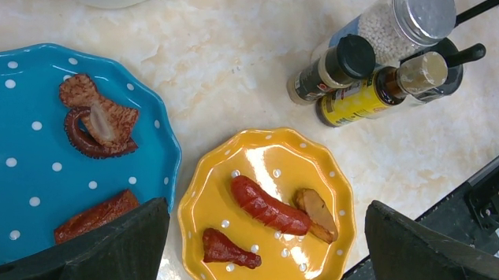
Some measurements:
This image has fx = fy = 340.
**Question:** Counting pixel columns from the left edge, does the jar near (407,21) come after the middle column?
**Answer:** Yes

**Question:** Which direction, left or right, in the camera's frame, would you tell someone to slide the gripper so it sits level with the jar side to side?
**Answer:** Right

**Question:** Would panning the wrist camera slightly left bring the blue plate near (10,181) nearer the image centre?
**Answer:** Yes

